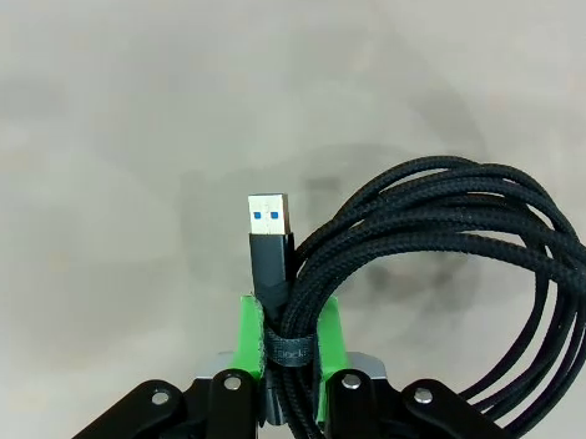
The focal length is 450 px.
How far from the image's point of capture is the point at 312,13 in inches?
6.13

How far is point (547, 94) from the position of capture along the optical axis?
16.3 cm

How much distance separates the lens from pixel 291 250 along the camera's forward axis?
0.442 ft

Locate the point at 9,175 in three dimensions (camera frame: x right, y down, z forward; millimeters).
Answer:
(-130, -21, 178)

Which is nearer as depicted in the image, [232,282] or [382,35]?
[382,35]

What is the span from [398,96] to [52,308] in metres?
0.189

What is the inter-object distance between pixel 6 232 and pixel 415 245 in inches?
7.29

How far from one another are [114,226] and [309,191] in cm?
8.6

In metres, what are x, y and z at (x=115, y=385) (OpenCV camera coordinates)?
(-0.095, 0.090, 0.219)

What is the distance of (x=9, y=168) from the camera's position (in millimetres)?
177

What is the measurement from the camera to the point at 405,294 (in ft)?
0.642

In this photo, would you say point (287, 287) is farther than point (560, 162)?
No

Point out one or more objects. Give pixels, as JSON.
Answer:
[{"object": "coiled cable", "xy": [469, 274]}]

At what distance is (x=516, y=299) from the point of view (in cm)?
19.7

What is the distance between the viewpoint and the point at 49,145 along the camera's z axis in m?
0.173

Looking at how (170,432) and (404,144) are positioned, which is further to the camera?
(404,144)

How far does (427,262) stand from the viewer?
0.190 meters

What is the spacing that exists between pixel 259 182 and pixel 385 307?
0.261 feet
